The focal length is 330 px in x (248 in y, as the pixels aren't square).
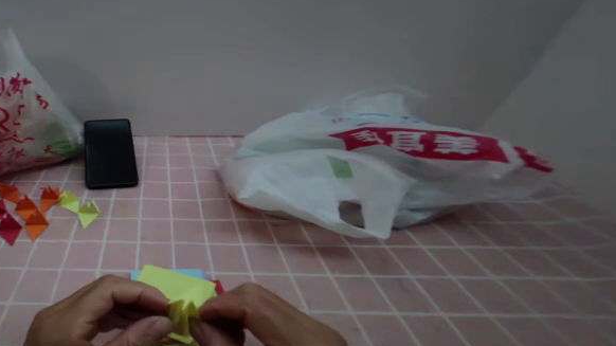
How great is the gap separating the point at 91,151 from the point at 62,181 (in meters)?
0.08

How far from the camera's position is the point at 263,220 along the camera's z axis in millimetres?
440

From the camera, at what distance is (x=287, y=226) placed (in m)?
0.44

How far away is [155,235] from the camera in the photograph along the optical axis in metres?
0.36

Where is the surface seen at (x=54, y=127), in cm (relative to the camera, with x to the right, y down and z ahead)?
(-32.8, -8.9, 37.2)

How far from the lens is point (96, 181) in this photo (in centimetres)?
40.1

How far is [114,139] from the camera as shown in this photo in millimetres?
453

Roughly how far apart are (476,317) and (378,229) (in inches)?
4.93

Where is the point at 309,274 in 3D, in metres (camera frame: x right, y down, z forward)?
(0.002, 0.138, 0.381)

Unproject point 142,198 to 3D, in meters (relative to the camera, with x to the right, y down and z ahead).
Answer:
(-0.205, 0.046, 0.410)

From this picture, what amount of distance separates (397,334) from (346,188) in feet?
0.58

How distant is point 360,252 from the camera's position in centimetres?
43.3

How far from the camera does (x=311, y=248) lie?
1.367ft

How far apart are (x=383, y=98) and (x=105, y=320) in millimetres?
598

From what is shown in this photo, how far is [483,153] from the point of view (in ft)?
1.47

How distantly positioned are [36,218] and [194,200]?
0.693 ft

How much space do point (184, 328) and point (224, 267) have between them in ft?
0.53

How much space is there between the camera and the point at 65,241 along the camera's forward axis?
1.009 feet
